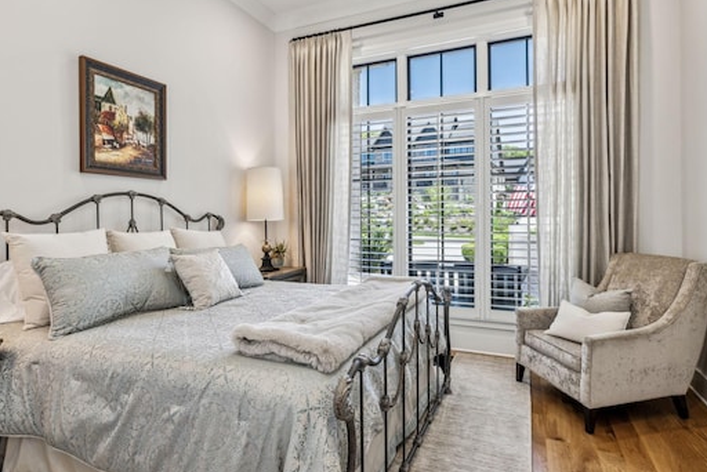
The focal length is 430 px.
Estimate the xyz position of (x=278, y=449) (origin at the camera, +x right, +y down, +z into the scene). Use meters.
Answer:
(-0.23, 0.64, 1.31)

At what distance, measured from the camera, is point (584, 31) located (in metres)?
3.35

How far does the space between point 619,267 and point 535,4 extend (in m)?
2.22

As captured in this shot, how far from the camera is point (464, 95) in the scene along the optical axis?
398 centimetres

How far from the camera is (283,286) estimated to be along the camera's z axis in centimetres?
315

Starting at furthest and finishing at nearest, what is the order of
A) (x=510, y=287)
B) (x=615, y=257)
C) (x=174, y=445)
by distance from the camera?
(x=510, y=287)
(x=615, y=257)
(x=174, y=445)

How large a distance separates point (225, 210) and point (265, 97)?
1385mm

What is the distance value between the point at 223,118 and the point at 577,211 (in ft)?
10.3

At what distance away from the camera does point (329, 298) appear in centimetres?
233

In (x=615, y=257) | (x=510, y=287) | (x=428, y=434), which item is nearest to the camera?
(x=428, y=434)

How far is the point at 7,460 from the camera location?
194 centimetres

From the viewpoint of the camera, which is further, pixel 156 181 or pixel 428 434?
pixel 156 181

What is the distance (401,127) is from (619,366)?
8.96 ft

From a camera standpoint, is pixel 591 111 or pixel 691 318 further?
pixel 591 111

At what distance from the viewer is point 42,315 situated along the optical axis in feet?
6.88

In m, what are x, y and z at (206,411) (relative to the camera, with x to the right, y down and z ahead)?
(-0.49, 0.58, 1.44)

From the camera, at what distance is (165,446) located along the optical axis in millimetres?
1504

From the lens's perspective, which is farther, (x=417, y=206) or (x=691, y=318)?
(x=417, y=206)

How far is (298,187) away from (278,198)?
17.7 inches

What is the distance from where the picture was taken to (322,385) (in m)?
1.39

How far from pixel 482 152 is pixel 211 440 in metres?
3.30

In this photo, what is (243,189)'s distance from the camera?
4.23 m

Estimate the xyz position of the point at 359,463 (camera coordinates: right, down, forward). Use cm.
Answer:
(2, 83, 162)
